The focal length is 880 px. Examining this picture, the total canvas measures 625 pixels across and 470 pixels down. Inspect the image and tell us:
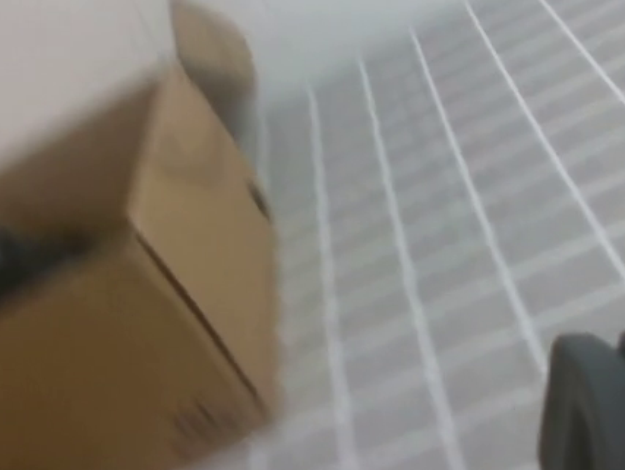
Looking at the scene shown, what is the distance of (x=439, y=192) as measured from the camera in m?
0.540

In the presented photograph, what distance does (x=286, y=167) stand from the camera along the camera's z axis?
2.212 ft

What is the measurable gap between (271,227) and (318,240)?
0.126ft

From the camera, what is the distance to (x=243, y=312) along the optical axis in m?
0.474

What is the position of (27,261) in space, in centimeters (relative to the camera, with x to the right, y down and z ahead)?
(-17.9, 1.7, 54.7)

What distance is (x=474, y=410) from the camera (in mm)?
389

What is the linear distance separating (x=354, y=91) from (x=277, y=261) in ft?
0.687

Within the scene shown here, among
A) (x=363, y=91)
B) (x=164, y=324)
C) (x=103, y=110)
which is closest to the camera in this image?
(x=164, y=324)

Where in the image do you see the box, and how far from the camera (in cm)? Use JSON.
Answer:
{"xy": [104, 356], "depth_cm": 41.9}

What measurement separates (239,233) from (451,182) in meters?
0.134

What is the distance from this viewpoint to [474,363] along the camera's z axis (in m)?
0.411

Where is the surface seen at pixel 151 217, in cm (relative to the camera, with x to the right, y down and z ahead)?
(-7.6, -0.8, 41.2)

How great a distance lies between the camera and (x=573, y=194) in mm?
475

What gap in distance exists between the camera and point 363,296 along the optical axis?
1.622ft

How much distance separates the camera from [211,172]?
20.27 inches

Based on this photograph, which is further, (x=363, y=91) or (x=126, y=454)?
(x=363, y=91)

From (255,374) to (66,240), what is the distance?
0.650ft

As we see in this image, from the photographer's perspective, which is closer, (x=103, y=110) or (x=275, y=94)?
(x=103, y=110)
